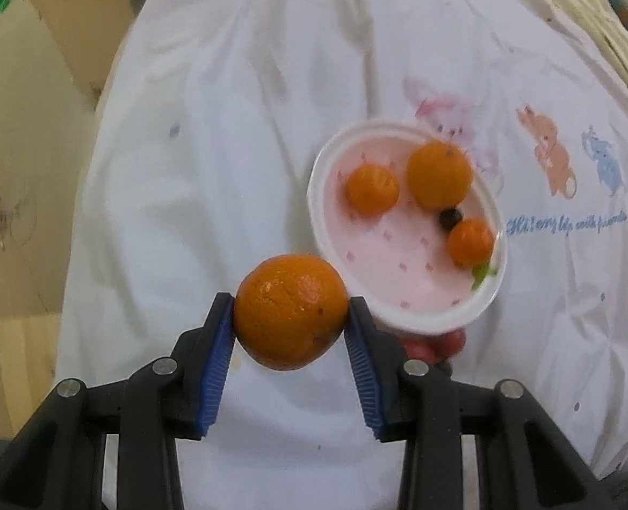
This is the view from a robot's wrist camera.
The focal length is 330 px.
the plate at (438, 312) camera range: 0.254 m
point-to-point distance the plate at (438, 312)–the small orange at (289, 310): 0.186 m
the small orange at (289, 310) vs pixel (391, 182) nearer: the small orange at (289, 310)
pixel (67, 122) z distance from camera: 0.752 m
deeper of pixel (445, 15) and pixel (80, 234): pixel (445, 15)
